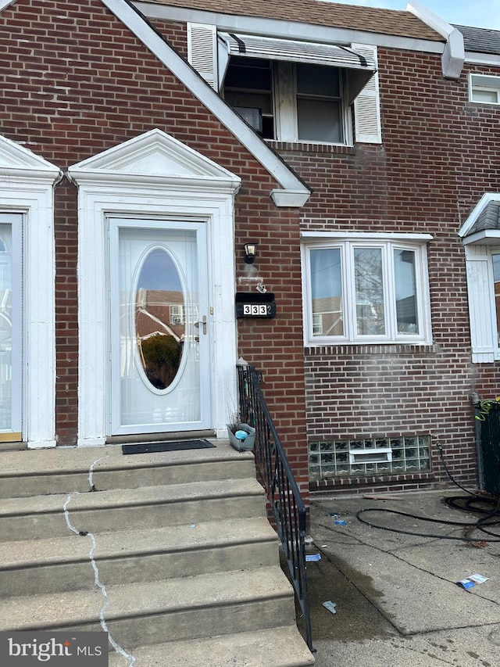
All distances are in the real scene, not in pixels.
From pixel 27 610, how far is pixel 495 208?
7.25 meters

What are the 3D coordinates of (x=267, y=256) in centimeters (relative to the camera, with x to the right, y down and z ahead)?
(17, -77, 502)

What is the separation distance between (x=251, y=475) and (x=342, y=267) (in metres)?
3.76

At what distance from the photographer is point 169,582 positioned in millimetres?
3094

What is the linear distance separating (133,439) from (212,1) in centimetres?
628

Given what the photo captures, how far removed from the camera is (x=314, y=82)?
23.3 feet

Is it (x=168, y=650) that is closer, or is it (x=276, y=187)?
(x=168, y=650)

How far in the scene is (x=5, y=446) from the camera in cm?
430

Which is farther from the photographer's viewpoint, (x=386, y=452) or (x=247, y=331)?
(x=386, y=452)

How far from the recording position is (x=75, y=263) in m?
4.54

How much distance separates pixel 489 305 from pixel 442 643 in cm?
519

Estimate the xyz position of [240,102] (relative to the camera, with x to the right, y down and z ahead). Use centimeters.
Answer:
(-13, -317, 694)

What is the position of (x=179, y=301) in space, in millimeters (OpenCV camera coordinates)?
(-683, -309, 4887)

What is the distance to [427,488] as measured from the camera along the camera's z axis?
22.6 feet

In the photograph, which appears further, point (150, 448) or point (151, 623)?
point (150, 448)

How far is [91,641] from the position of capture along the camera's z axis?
271cm

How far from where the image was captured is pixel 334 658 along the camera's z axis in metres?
2.97

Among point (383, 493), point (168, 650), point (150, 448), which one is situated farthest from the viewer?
point (383, 493)

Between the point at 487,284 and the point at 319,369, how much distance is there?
2817mm

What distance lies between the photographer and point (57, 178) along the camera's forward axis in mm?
4535

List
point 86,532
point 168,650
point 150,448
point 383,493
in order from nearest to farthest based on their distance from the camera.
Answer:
1. point 168,650
2. point 86,532
3. point 150,448
4. point 383,493

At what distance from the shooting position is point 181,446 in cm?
434

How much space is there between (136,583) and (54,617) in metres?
0.50
